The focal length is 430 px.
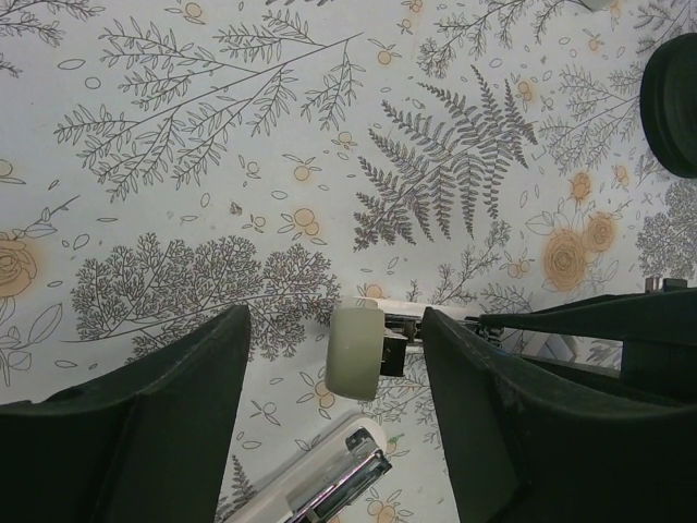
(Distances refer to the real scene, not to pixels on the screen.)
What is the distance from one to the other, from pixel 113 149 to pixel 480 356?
7.46 inches

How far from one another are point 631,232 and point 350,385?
30.8 cm

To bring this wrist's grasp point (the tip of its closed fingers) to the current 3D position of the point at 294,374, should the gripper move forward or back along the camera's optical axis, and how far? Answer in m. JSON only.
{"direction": "forward", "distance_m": 0.084}

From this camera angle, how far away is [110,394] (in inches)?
2.86

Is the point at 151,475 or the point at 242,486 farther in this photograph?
the point at 242,486

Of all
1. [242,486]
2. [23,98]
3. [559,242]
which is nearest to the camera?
[23,98]

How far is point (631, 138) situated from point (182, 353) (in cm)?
36.8

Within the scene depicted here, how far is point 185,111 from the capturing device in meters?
0.212

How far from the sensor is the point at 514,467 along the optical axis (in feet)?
0.240

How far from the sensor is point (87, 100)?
0.197m

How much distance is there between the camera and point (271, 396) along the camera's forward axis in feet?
0.753

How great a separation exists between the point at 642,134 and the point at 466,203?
179 mm

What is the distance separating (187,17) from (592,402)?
0.236m

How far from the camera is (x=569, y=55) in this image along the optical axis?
30.4 centimetres

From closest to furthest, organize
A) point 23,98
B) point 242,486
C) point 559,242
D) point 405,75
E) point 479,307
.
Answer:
point 23,98
point 242,486
point 405,75
point 479,307
point 559,242

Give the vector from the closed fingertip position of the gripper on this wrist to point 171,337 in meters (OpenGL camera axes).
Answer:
(-0.082, -0.018, -0.062)

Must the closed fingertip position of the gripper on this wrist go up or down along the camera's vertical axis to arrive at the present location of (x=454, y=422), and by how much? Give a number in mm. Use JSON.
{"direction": "down", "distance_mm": 22}

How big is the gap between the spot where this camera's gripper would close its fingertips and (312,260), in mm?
91

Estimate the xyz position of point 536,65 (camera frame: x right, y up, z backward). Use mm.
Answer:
(136, 138, -293)

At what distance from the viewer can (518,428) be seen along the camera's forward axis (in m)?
0.072

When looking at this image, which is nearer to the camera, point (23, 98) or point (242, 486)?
point (23, 98)

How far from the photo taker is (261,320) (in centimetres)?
22.7

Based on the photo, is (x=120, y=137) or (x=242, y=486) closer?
(x=120, y=137)

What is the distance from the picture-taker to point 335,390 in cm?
12.9

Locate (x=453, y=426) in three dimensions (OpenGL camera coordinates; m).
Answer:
(0.030, -0.042, -0.111)

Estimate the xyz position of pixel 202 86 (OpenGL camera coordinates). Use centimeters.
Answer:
(-7.0, 9.0, -21.5)

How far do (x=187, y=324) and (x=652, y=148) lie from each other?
0.367 metres
